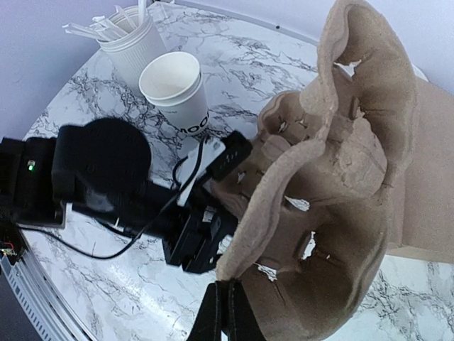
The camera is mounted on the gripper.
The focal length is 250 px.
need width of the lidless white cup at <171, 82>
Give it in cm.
7.9 cm
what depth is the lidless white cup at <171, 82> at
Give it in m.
The camera is 0.331 m from the lidless white cup at <171, 82>.
